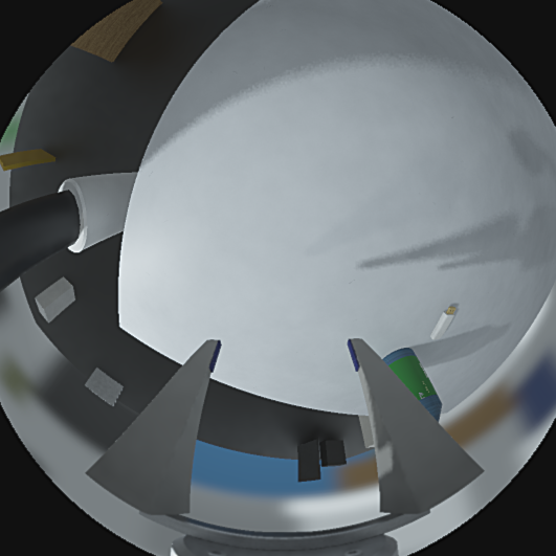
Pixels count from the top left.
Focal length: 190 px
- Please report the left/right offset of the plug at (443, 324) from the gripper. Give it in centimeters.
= right: 20.2
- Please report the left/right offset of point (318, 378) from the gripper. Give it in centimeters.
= right: 4.8
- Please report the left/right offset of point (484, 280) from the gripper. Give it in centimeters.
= right: 27.8
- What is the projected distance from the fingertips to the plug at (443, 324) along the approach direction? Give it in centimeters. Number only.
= 5.3
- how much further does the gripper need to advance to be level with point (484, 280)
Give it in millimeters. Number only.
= 62
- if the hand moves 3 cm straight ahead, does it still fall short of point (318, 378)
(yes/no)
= Yes.
